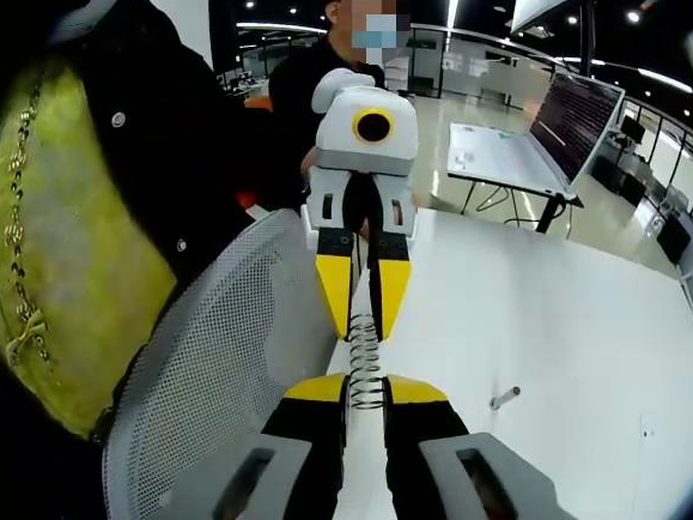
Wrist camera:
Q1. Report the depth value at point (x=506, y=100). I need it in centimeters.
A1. 370.1 cm.

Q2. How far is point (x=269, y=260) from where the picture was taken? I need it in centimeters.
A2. 27.5 cm.

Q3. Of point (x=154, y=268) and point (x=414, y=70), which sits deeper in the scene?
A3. Point (x=414, y=70).

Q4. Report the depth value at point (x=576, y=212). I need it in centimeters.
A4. 198.5 cm.

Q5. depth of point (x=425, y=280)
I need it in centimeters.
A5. 39.9 cm.

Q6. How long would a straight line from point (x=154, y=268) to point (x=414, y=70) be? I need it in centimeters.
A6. 616.2 cm.

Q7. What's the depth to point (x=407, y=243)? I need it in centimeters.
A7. 17.1 cm.

